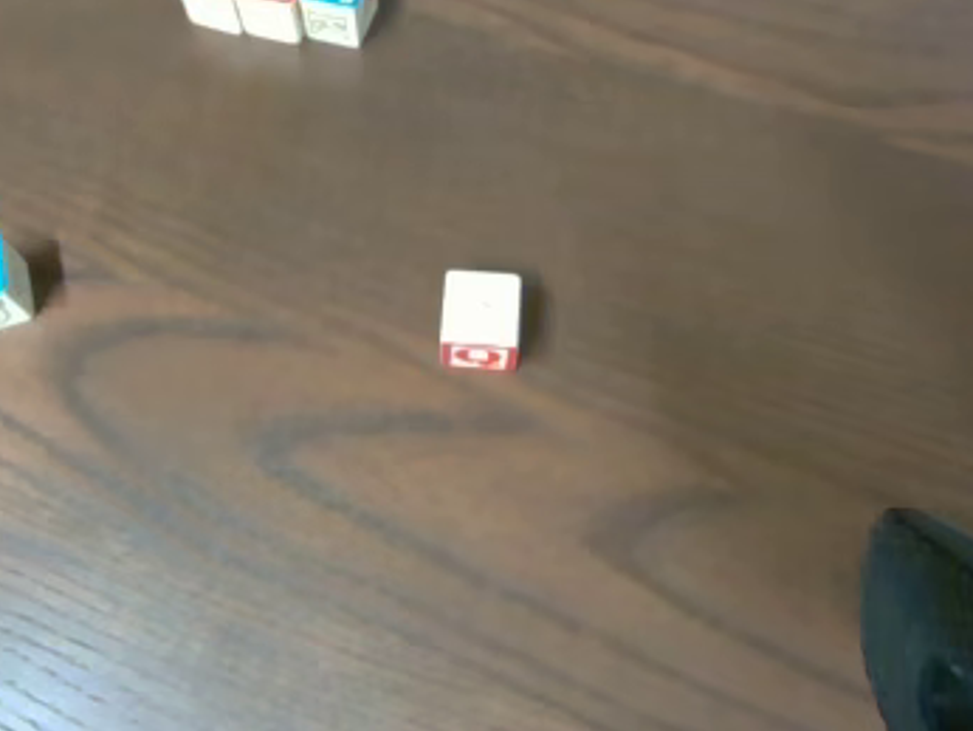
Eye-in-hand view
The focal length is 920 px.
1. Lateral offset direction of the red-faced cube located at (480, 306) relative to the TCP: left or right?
right
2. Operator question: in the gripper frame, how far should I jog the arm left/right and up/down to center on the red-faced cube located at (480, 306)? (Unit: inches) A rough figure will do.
right: 1 in; down: 4 in
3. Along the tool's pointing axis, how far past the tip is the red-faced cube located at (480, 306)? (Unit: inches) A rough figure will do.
10 in
